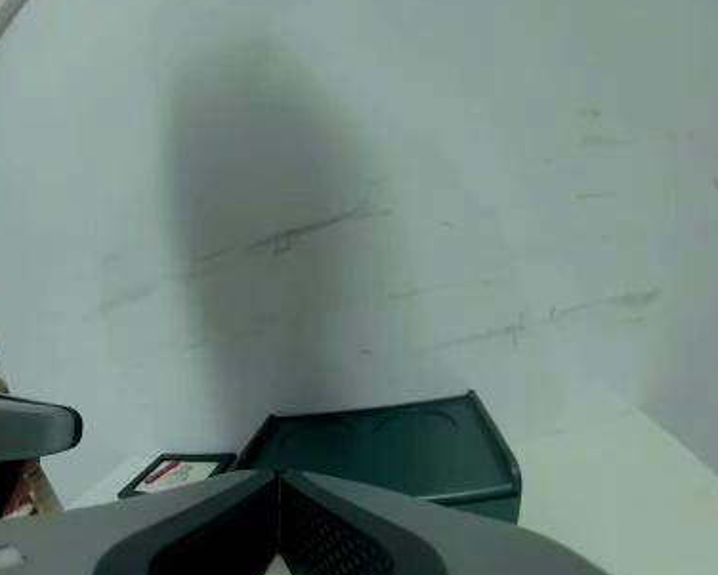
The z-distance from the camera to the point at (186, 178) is 322 mm.
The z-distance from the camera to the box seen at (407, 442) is 254 mm.
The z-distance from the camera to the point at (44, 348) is 378 mm.
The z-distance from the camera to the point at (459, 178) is 296 mm.
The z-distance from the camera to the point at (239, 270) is 324 mm.
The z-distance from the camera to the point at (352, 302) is 314 mm.
